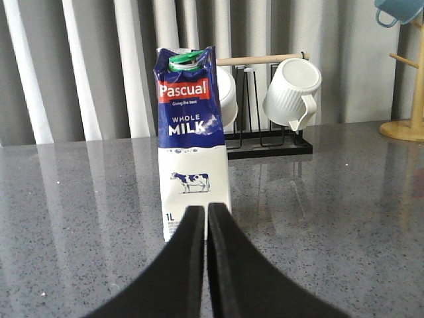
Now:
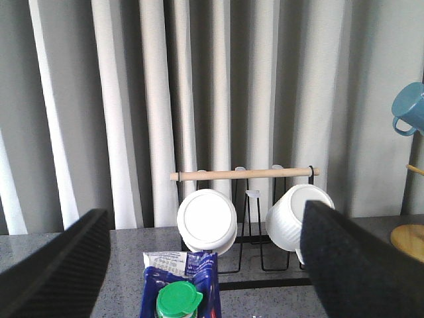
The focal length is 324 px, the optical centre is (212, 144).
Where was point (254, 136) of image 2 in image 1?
[252, 42]
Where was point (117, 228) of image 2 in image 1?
[133, 136]
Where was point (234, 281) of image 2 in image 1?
[238, 152]
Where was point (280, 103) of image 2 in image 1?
[275, 12]
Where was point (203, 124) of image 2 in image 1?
[205, 35]
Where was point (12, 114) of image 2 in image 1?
[37, 29]
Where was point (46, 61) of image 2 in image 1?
out of view
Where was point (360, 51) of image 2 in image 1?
out of view
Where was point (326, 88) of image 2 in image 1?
out of view
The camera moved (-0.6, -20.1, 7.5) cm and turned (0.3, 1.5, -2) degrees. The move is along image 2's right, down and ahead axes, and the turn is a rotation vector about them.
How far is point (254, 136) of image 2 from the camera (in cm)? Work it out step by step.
Match in image 1: (252, 42)
Lens distortion: small
Without the rotation = (252, 42) rotated by (-0.3, -1.5, 2) degrees = (247, 45)
Disparity in y = 45 - 136 = -91 px
Pixels from centre = 45 - 144 = -99 px
Depth = (focal length · move down - pixels from centre · move ahead) / disparity = (324 · (-20.1) - (-99) · 7.5) / (-91) = (-6512.4 - (-742.5)) / (-91) = -5769.9 / (-91) = 63.4 cm
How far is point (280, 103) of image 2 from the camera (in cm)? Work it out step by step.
Match in image 1: (275, 12)
Lens distortion: small
Without the rotation = (275, 12) rotated by (-0.3, -1.5, 2) degrees = (271, 17)
Disparity in y = 17 - 103 = -86 px
Pixels from centre = 17 - 144 = -127 px
Depth = (focal length · move down - pixels from centre · move ahead) / disparity = (324 · (-20.1) - (-127) · 7.5) / (-86) = (-6512.4 - (-952.5)) / (-86) = -5559.9 / (-86) = 64.6 cm
